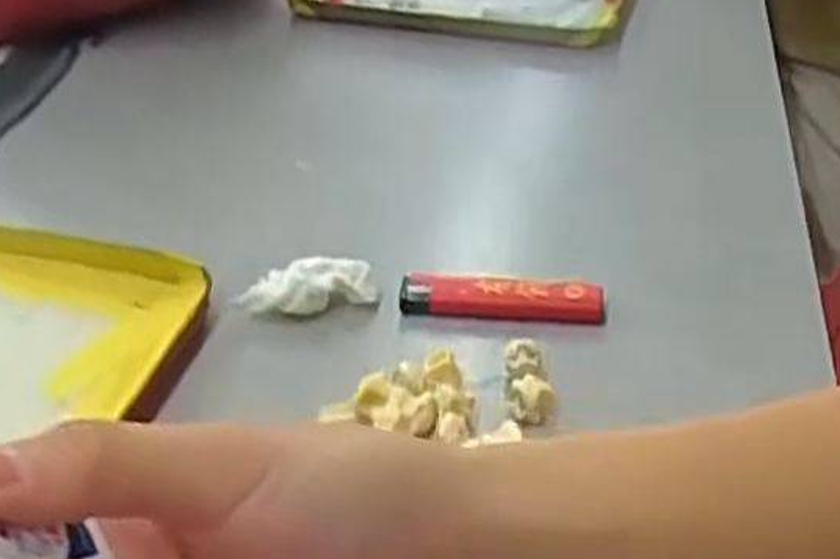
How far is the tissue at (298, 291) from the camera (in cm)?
47.9
